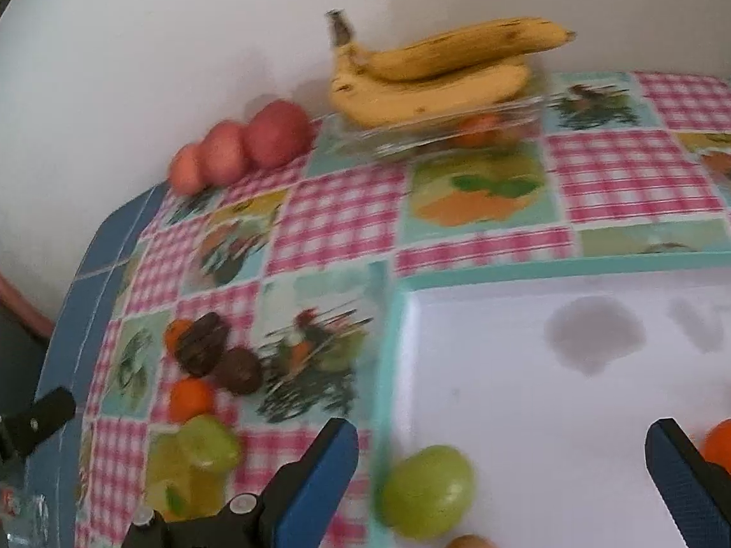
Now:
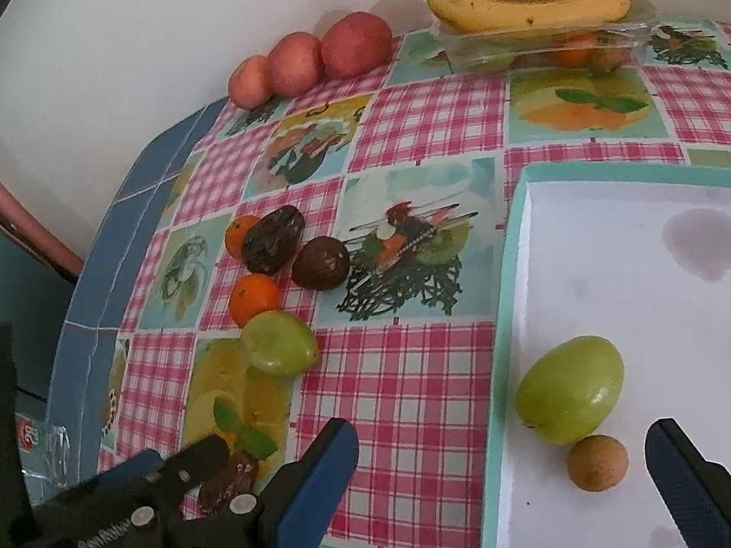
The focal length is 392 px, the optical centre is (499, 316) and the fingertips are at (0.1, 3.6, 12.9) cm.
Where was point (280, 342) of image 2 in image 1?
[210, 445]
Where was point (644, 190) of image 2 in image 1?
[523, 287]
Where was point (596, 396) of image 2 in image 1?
[443, 505]
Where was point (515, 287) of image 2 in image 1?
[392, 399]
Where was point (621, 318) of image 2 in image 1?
[493, 423]
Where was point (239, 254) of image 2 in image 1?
[175, 358]
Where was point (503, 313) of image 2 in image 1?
[379, 424]
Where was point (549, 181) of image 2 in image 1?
[428, 289]
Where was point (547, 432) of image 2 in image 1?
[406, 534]
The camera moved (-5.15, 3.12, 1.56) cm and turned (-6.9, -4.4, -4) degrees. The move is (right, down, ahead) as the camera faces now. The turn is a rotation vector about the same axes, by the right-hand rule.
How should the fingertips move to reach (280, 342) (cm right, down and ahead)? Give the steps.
In image 1: (210, 445)
Lens distortion: too large to triangulate
Depth ≈ 19.4 cm
Right of the camera ≈ -12.2 cm
Down from the camera ≈ 1.4 cm
Offset = (right, down, depth) − fingertips = (-12.2, 1.4, 19.4) − (0.1, 3.6, 12.9) = (-12.3, -2.2, 6.5) cm
Would the fingertips close on that exact spot? no
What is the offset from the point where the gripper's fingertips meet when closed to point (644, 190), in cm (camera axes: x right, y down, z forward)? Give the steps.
In image 1: (523, 287)
Lens distortion: too large to triangulate
Depth ≈ 21.4 cm
Right of the camera ≈ 8.6 cm
Down from the camera ≈ -7.5 cm
Offset = (right, down, depth) − fingertips = (8.6, -7.5, 21.4) − (0.1, 3.6, 12.9) = (8.5, -11.1, 8.5) cm
Would the fingertips close on that exact spot? no
